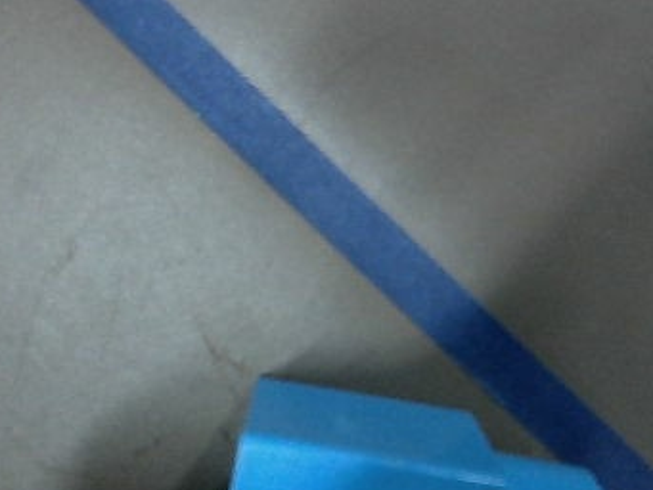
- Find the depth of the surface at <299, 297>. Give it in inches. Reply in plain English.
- Measured from the camera, the surface at <299, 297> is 5.8 inches away.
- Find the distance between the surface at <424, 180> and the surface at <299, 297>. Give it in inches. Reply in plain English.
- The real-world distance between the surface at <424, 180> and the surface at <299, 297> is approximately 1.1 inches.
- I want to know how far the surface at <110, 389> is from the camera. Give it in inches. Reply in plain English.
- From the look of it, the surface at <110, 389> is 5.9 inches from the camera.
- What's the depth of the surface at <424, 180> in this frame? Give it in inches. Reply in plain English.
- In this image, the depth of the surface at <424, 180> is roughly 5.7 inches.
